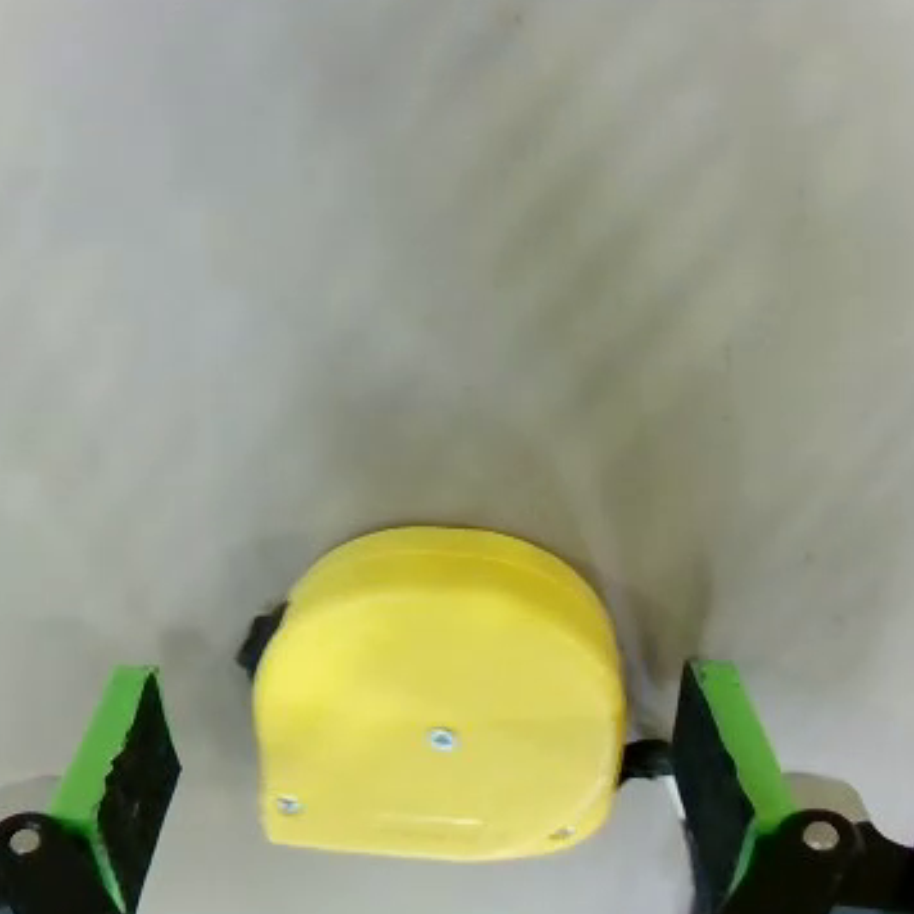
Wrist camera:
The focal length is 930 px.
What's the grasp width for the yellow tape measure? In mm, please.
Answer: 55 millimetres.
How much distance separates the camera from the yellow tape measure? In mm, please.
Answer: 130 millimetres.
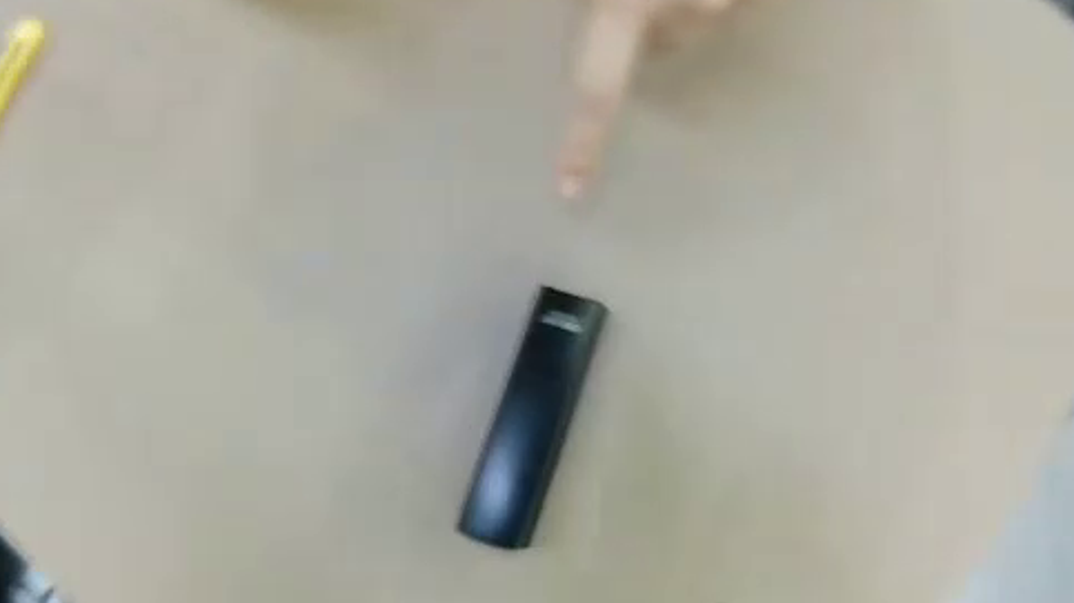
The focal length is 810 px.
What's the grasp width for the stapler? In mm, please.
Answer: 31 millimetres.
How much distance separates the camera from the stapler? In mm, please.
Answer: 331 millimetres.
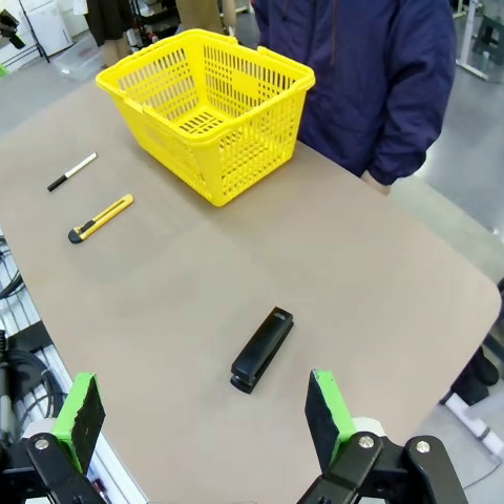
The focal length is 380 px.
How much distance separates the camera from the stapler? In mm, please.
Answer: 467 millimetres.
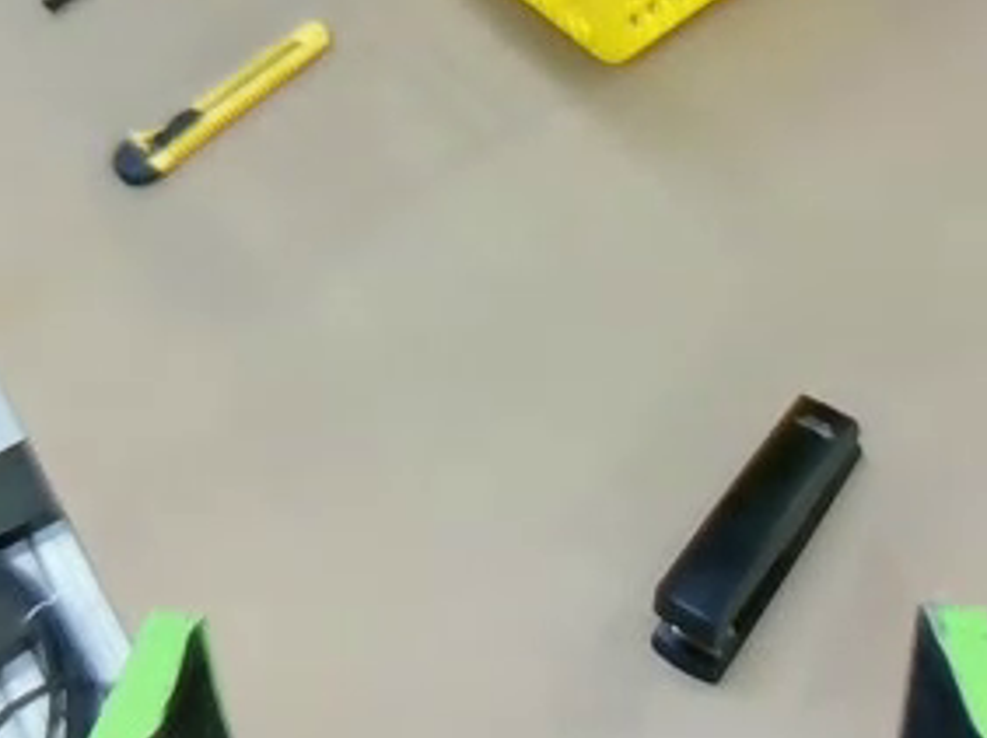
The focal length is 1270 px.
How much distance separates the camera from the stapler? In mm, please.
Answer: 471 millimetres.
